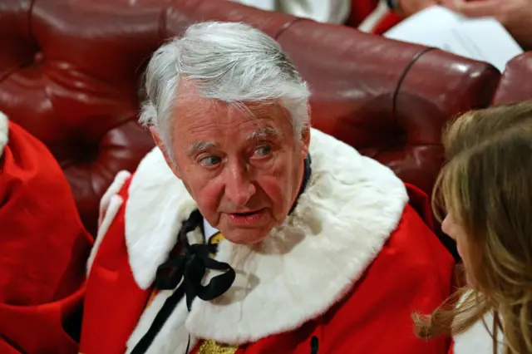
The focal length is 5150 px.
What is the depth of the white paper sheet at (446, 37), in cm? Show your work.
Edge pixels: (407, 18), (522, 52)
True size ~ 14.5 cm
Size in the image = sqrt((522 - 407)**2 + (52 - 18)**2) = 120 px
Distance from the camera = focal length * true size / size in the image = 5150 * 14.5 / 120 = 622.3 cm
